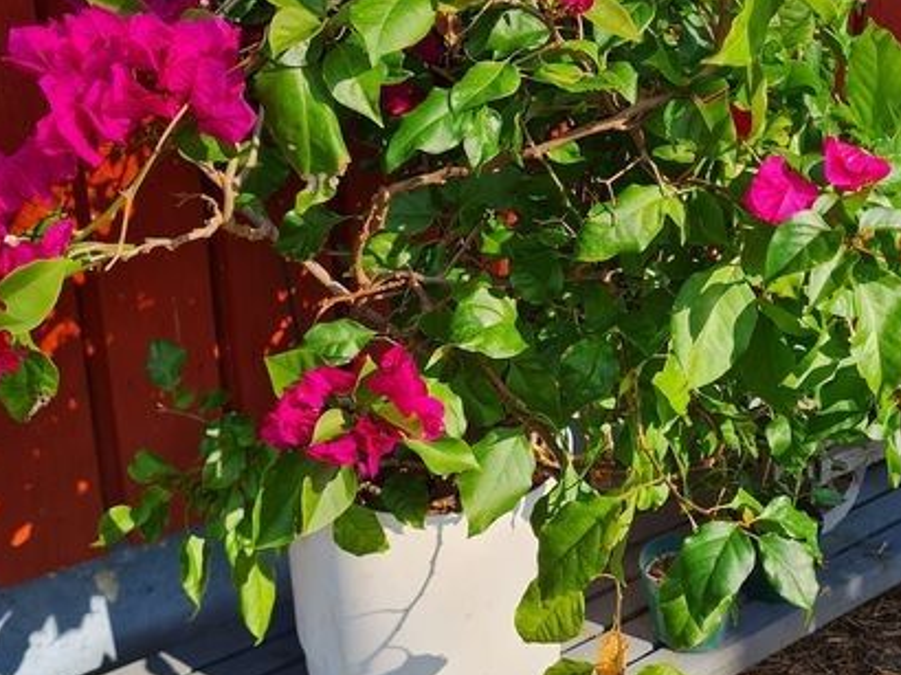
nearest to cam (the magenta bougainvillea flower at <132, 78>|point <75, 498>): the magenta bougainvillea flower at <132, 78>
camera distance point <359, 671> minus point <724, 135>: 0.4 m
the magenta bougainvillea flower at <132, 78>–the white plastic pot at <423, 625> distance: 0.7 m
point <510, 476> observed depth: 1.4 m
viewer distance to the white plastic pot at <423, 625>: 1.6 m
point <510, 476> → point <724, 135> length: 0.3 m
